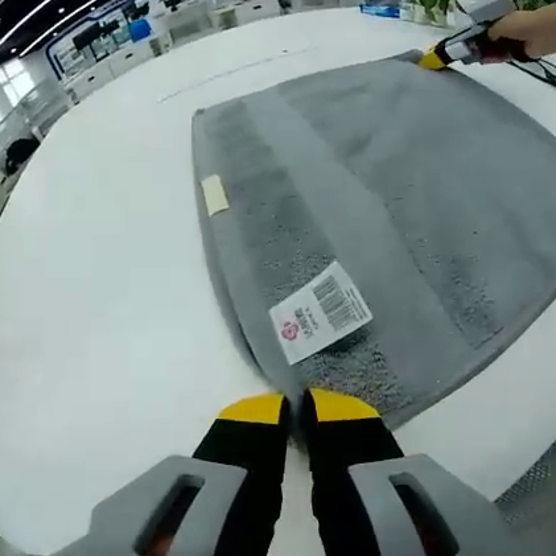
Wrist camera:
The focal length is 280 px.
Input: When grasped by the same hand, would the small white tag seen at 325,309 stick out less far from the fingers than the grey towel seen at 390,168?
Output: yes
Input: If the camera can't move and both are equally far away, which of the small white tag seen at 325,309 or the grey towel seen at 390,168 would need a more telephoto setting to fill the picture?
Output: the small white tag
